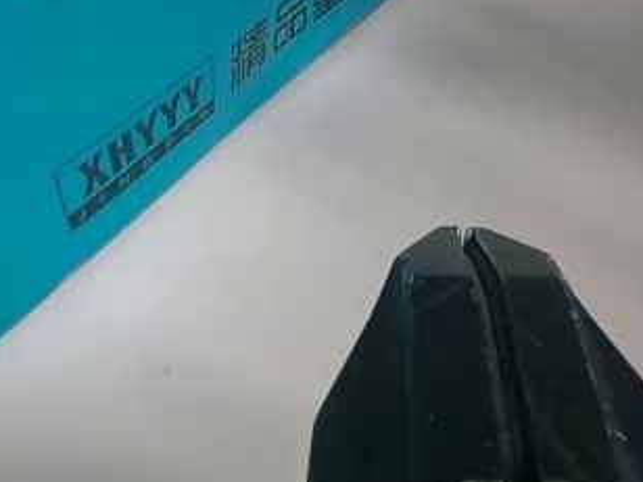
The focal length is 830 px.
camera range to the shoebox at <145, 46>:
7.5 inches
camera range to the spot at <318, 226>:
9.0 inches
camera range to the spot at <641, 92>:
10.7 inches
